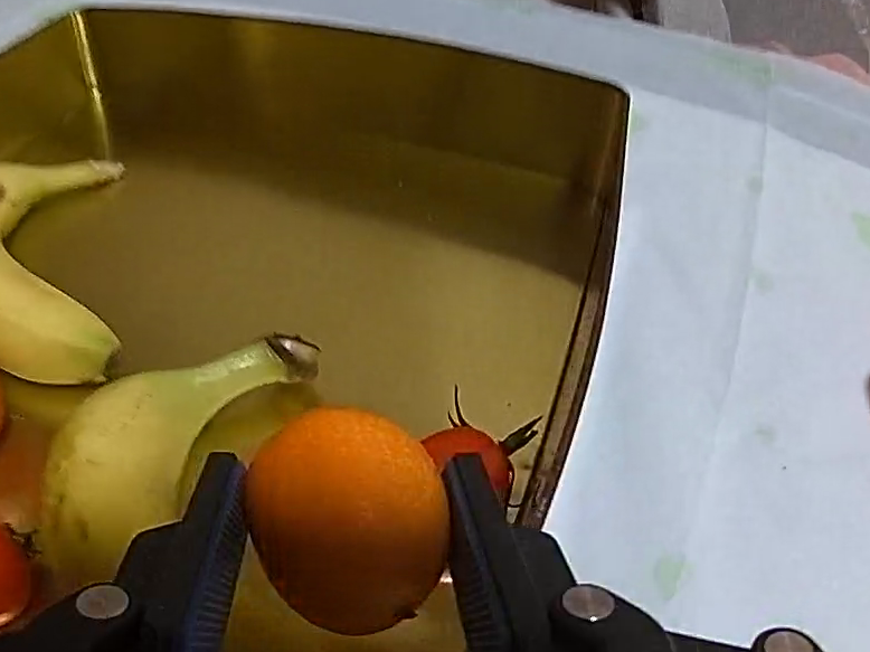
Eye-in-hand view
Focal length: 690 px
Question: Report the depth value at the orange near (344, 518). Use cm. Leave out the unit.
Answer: 10.3

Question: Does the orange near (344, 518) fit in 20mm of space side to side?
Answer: no

